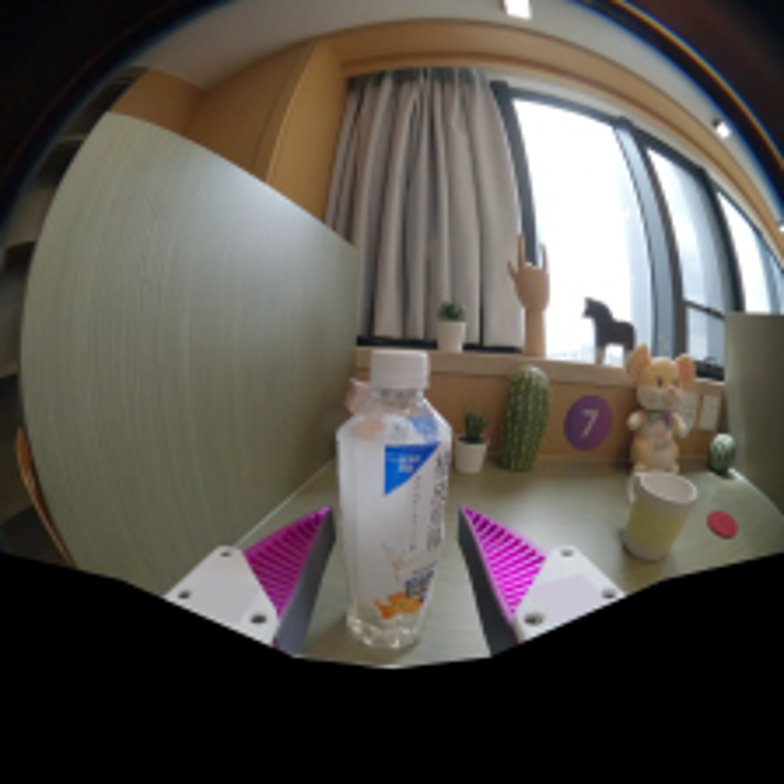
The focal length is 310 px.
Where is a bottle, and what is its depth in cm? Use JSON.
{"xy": [397, 449], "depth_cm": 14.1}
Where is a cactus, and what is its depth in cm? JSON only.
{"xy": [526, 411], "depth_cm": 48.0}
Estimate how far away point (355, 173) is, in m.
0.885
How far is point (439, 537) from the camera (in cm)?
16.1
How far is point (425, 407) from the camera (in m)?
0.159
